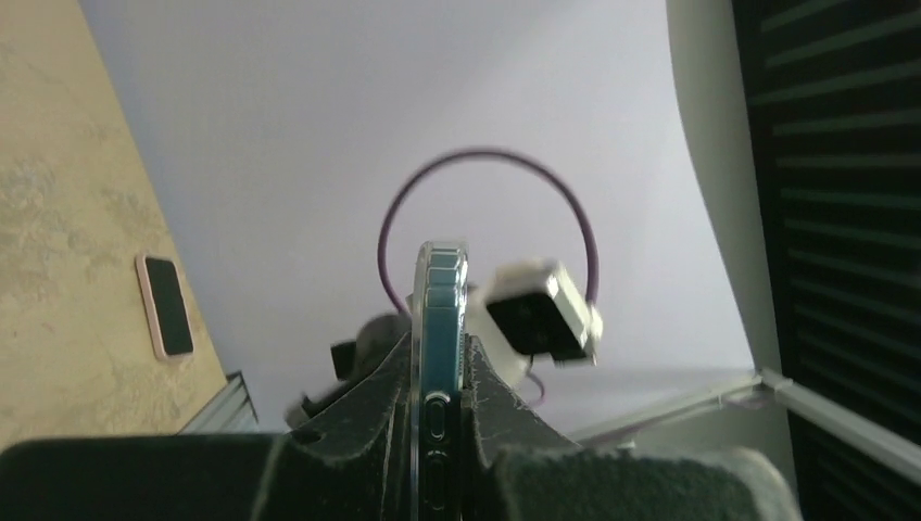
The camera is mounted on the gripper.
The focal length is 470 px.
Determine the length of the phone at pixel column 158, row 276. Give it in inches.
Estimated 5.9 inches.
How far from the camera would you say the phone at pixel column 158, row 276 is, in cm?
The depth is 65.6 centimeters.
